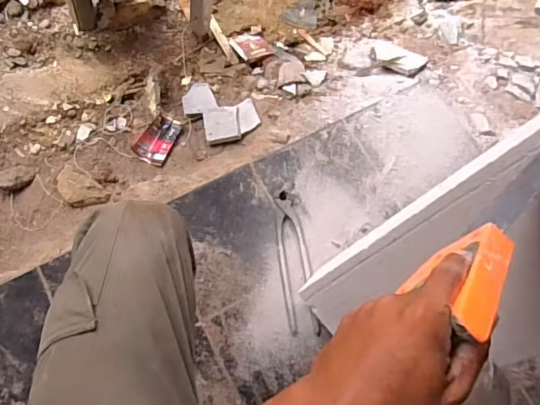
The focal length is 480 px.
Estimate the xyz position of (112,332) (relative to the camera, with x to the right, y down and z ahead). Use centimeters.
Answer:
(-15.3, 12.2, 46.1)

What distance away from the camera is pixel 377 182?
2.971 feet

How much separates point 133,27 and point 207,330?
2.188 ft

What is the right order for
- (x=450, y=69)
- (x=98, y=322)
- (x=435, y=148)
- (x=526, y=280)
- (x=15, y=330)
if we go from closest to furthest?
(x=98, y=322) → (x=526, y=280) → (x=15, y=330) → (x=435, y=148) → (x=450, y=69)

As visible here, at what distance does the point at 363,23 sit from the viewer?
115.0 cm

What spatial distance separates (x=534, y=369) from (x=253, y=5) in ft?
2.877

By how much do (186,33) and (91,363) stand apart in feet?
2.685

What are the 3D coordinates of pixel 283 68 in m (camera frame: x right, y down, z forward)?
(0.023, -0.293, 1.039)

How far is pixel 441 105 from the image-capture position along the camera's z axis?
965 mm

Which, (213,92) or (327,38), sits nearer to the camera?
(213,92)

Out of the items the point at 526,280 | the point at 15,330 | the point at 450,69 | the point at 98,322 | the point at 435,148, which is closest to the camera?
the point at 98,322

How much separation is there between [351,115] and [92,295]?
629 millimetres

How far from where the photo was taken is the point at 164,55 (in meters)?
1.042

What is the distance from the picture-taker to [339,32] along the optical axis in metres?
1.133

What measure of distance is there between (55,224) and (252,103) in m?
0.461

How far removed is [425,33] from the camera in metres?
1.101

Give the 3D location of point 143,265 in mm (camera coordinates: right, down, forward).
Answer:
(-134, 64, 500)

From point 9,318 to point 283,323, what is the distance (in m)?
0.430

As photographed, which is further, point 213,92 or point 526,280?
point 213,92

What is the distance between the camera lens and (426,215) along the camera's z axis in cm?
62.6

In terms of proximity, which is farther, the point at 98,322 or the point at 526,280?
the point at 526,280

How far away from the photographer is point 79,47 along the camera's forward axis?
0.991m

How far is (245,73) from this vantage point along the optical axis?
40.95 inches
